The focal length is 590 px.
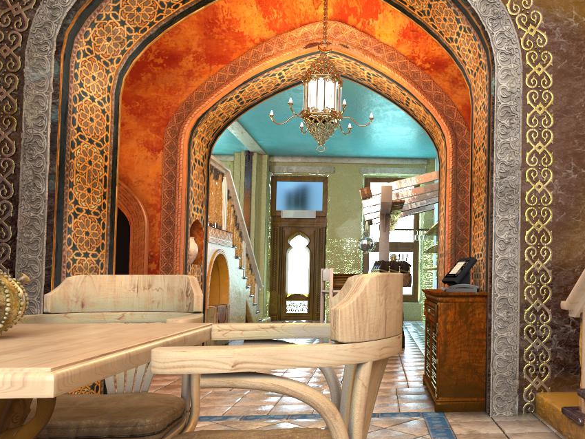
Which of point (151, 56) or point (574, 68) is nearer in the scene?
point (574, 68)

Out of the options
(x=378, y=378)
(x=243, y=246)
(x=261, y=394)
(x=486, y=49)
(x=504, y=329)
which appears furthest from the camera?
(x=243, y=246)

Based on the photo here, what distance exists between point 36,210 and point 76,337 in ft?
12.8

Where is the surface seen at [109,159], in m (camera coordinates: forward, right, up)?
(6.31, -1.73, 0.57)

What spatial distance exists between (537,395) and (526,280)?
0.99m

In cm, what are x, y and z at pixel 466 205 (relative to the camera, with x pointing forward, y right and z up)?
(797, 240, 21)

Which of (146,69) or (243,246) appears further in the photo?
(243,246)

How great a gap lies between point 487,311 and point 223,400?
8.66 ft

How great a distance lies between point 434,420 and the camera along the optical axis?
4.54 metres

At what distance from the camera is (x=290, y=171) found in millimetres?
16278

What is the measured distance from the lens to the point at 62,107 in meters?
5.48

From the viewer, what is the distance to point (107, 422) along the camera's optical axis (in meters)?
2.16

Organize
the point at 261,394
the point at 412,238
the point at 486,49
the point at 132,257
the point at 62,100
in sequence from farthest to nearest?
1. the point at 412,238
2. the point at 132,257
3. the point at 261,394
4. the point at 62,100
5. the point at 486,49

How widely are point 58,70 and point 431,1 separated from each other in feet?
10.7

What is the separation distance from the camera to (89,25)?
5.70 m

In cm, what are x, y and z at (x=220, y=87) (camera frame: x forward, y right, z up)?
(855, -96, 178)

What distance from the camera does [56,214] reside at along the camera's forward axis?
537 centimetres

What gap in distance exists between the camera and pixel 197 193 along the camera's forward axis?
907 centimetres

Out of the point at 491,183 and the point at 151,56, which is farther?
the point at 151,56

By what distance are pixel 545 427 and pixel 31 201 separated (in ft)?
14.6

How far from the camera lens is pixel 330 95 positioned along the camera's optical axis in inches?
290

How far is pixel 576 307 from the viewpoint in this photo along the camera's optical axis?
3.81 meters

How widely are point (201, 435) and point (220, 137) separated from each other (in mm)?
13095
